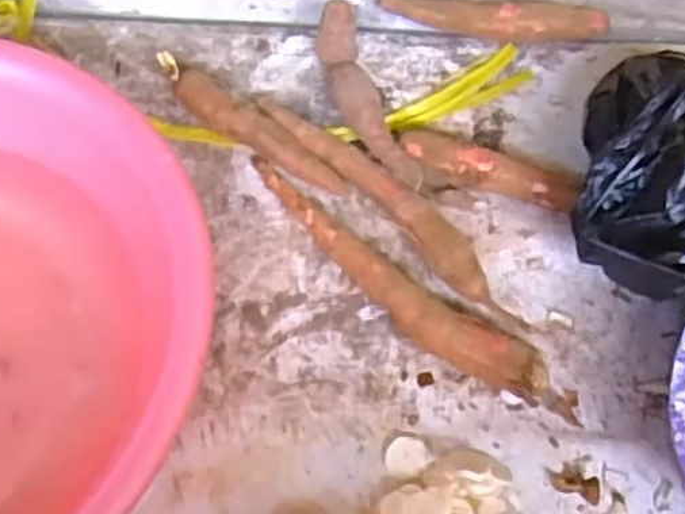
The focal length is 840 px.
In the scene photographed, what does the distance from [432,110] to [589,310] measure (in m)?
0.22

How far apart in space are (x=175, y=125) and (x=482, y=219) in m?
0.26

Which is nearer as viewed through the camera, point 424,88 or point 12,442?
point 12,442

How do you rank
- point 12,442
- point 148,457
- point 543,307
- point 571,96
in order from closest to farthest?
point 148,457 < point 12,442 < point 543,307 < point 571,96

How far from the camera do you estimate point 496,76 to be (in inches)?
28.77

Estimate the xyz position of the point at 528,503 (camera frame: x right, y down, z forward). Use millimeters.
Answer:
(121, 161, 551)

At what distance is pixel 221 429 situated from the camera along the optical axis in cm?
56.7

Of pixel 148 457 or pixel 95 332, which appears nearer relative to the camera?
pixel 148 457

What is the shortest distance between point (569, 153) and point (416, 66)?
0.15 meters

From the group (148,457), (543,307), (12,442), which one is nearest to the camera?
(148,457)

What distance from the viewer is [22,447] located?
55.1 centimetres

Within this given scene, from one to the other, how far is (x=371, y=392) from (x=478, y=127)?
25.4 centimetres

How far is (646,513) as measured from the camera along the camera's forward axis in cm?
54.9

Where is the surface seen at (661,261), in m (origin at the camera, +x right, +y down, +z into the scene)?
(0.214, 0.003, 0.566)

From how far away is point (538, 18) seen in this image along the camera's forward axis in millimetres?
730

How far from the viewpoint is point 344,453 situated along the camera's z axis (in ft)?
1.84

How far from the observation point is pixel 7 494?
0.54 m

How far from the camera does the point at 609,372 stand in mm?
599

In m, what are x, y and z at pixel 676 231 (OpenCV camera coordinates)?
(0.235, -0.018, 0.593)

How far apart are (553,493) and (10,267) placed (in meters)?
0.41

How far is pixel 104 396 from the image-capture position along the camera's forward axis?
561 mm

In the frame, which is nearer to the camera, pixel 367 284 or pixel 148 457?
pixel 148 457

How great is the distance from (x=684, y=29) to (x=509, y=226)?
0.884ft
